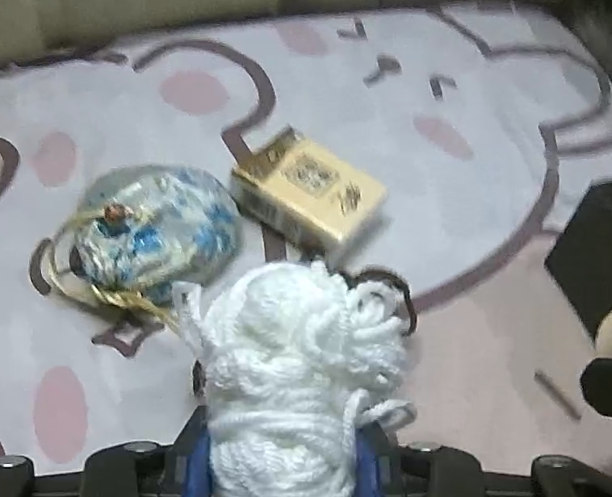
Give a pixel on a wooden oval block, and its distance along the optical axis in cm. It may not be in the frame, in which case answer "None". None
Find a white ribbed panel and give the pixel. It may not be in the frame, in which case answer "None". None
Along the viewing direction, how far away is the tan box in cm? It may not be in the frame, in which case answer "None". 32.9 cm
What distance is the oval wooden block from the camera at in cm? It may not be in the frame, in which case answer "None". None
